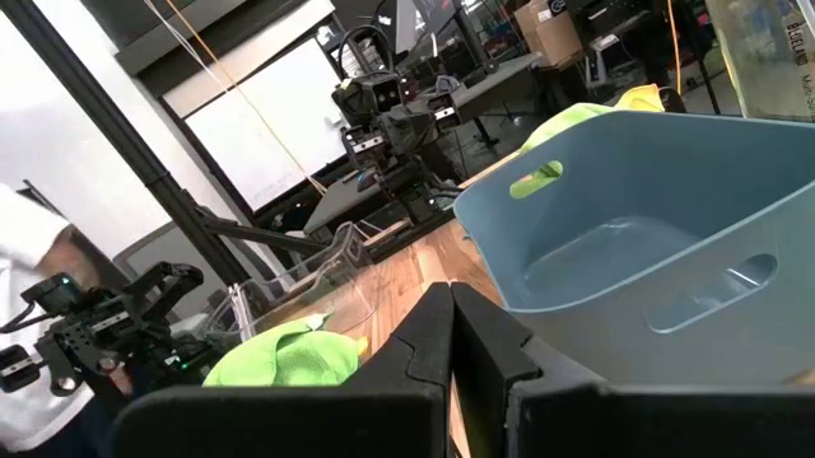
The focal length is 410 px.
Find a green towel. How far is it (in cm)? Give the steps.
Position in the image: (296, 355)
Edges: (228, 353), (357, 349)
Apparent size = sqrt((357 - 228)**2 + (353 - 349)**2) = 129 px
True size ~ 14.7 cm
Depth = focal length * true size / apparent size = 410 * 14.7 / 129 = 46.7 cm
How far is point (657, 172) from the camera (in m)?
0.366
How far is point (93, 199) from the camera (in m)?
2.818
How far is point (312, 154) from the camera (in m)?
3.617
